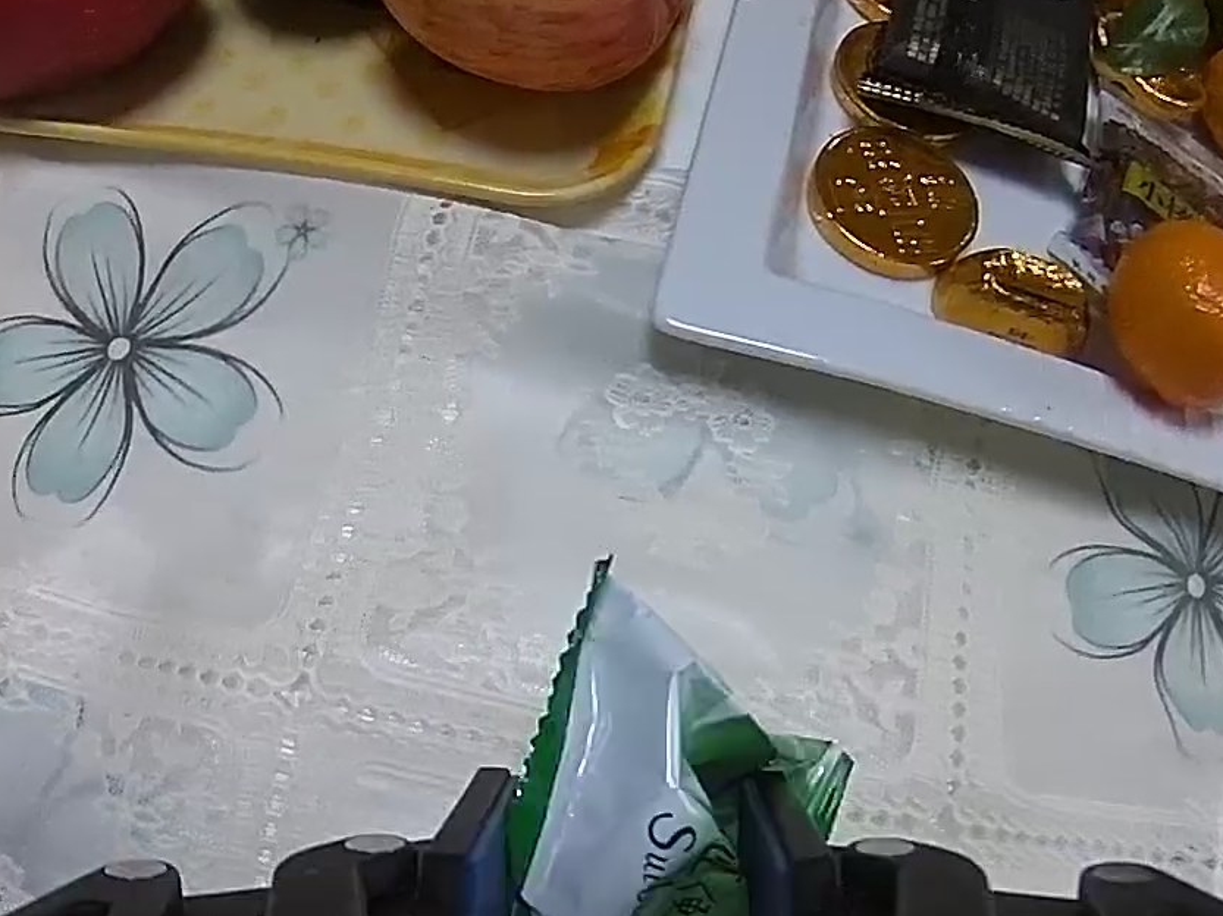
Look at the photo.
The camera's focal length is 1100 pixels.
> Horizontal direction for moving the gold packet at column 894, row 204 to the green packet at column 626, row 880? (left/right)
left
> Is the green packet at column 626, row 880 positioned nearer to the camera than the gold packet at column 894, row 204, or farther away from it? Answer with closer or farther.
closer
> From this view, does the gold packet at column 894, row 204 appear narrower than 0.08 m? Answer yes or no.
yes
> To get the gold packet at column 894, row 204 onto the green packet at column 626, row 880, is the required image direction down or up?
down
